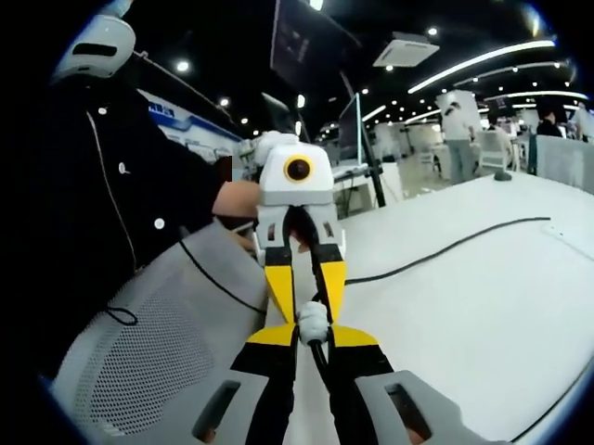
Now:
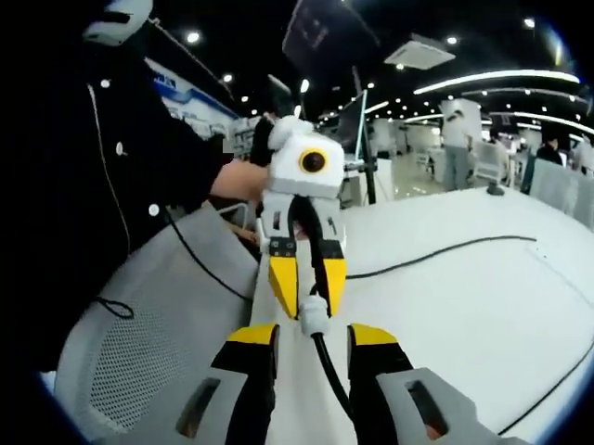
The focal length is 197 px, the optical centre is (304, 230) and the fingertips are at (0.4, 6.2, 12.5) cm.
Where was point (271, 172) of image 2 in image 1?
[261, 186]
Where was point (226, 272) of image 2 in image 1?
[238, 286]
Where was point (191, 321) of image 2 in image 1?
[203, 333]
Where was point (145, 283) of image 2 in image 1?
[154, 296]
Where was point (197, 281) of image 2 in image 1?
[208, 295]
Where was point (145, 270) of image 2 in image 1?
[154, 284]
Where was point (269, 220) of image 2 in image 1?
[264, 232]
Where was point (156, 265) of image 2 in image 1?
[165, 280]
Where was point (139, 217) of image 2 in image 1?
[146, 236]
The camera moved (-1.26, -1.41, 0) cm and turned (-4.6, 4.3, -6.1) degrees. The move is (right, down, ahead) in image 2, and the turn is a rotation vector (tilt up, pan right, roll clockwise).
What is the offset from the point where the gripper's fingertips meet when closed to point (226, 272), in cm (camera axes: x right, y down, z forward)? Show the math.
Same point in image 1: (238, 286)
Lens distortion: small
Corrected for the turn = (238, 286) rotated by (4.6, -4.3, 6.1) degrees = (218, 263)
Shift in y = 263 - 272 = -9 px, too small to triangulate
Depth ~ 31.4 cm
Right of the camera ~ -13.3 cm
Down from the camera ~ 7.2 cm
Offset = (right, down, depth) - fingertips = (-13.3, 7.2, 31.4) - (0.4, 6.2, 12.5) = (-13.7, 1.0, 18.9) cm
Would closing now pinch that exact spot? no
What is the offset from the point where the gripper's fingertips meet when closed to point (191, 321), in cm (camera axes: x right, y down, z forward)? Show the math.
Same point in image 1: (203, 333)
Lens distortion: significant, but it mostly cancels in the depth
Corrected for the turn = (203, 333) rotated by (4.6, -4.3, 6.1) degrees = (178, 306)
Shift in y = 306 - 321 = -15 px
Pixels from centre = 306 - 230 = 76 px
Depth = (focal length * move down - pixels from centre * move ahead) / shift = (197 * (-1.41) - 76 * 0) / (-15) = (-277.77 - 0) / (-15) = -277.77 / (-15) = 18.5 cm
Right of the camera ~ -13.2 cm
Down from the camera ~ 10.7 cm
Offset = (right, down, depth) - fingertips = (-13.2, 10.7, 18.5) - (0.4, 6.2, 12.5) = (-13.6, 4.5, 6.0) cm
Would closing now pinch that exact spot? no
